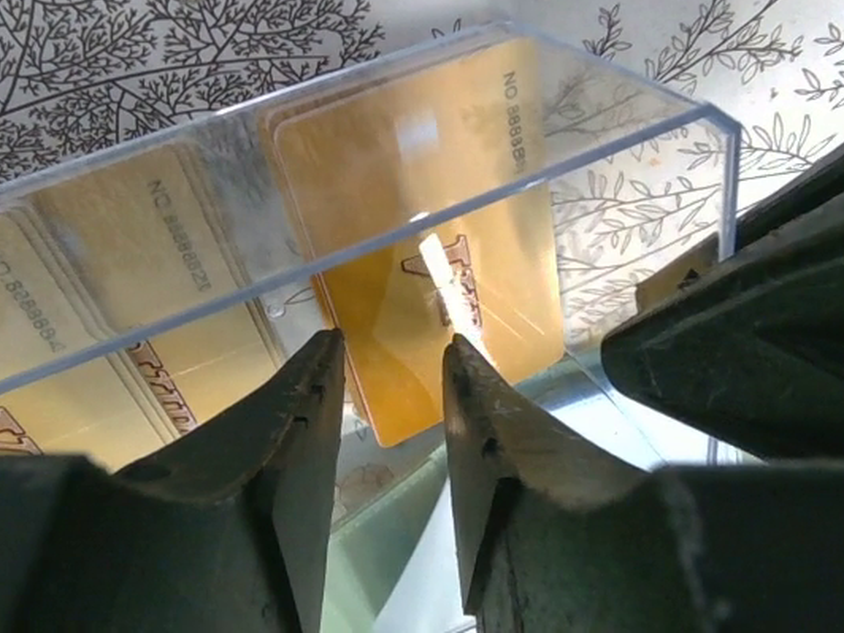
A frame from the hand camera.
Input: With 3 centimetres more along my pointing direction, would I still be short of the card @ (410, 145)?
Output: No.
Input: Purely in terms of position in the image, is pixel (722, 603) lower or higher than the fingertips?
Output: Lower.
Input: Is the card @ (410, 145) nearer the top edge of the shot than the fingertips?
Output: Yes.
